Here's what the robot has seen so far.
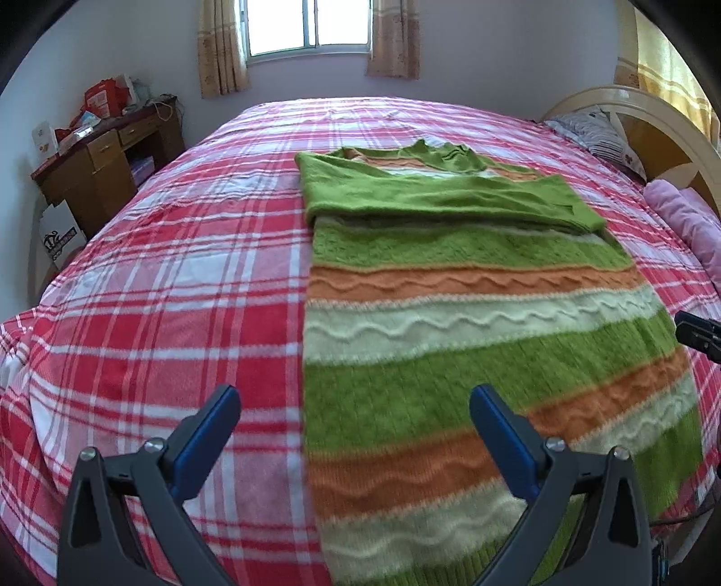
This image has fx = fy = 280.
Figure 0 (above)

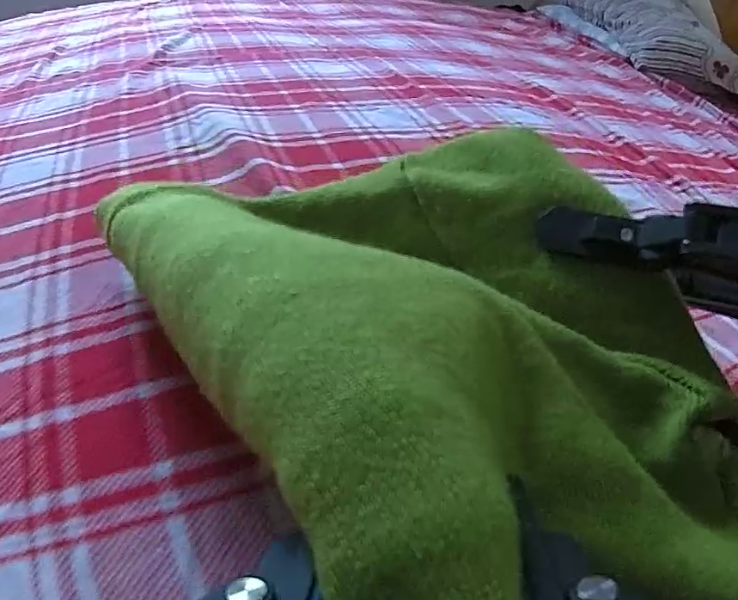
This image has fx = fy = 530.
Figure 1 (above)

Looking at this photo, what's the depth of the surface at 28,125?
39.4 centimeters
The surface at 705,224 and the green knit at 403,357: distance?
11.3 centimeters
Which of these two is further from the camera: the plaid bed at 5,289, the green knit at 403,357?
The plaid bed
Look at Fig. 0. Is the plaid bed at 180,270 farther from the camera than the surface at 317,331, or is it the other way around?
The plaid bed at 180,270
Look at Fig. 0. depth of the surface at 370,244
21.2 centimeters
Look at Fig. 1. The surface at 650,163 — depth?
50.1 centimeters
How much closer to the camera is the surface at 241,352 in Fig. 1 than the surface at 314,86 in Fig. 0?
139.5 centimeters
